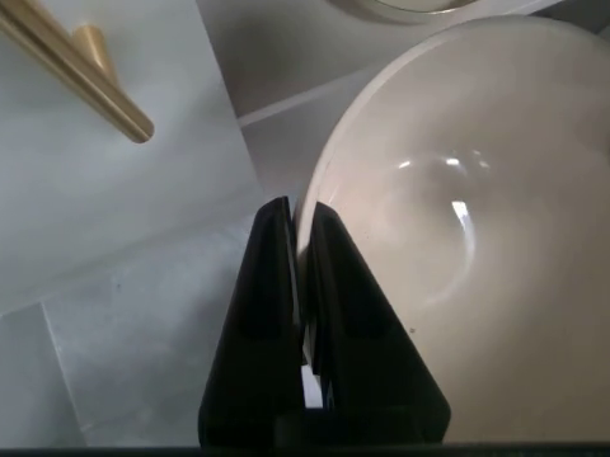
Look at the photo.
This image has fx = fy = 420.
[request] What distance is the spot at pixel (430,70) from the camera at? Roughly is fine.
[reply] 13 cm.
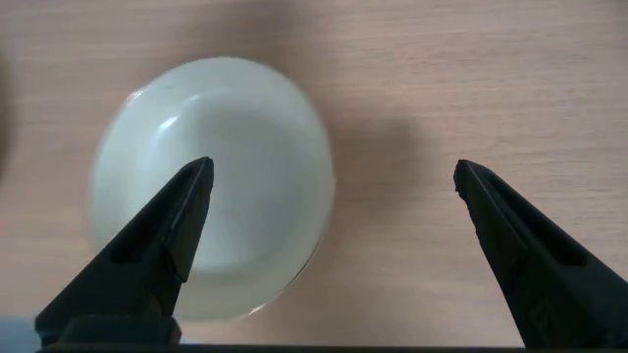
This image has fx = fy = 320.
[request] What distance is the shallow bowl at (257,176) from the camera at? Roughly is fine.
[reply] 20 cm.
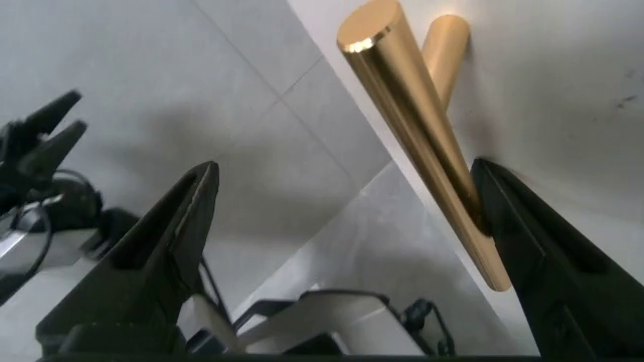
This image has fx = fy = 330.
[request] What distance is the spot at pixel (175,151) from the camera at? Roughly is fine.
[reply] 65 cm.
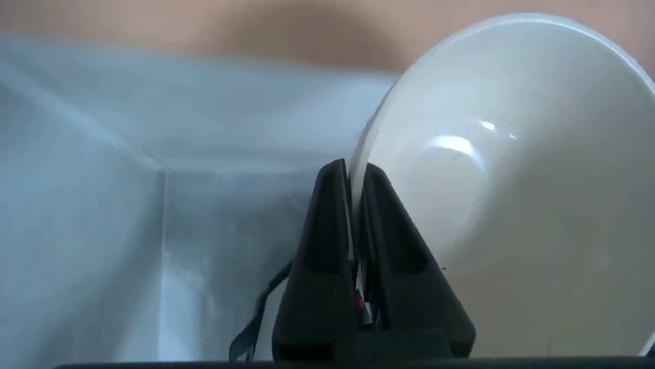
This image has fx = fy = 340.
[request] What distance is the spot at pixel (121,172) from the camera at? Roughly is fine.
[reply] 56 cm.
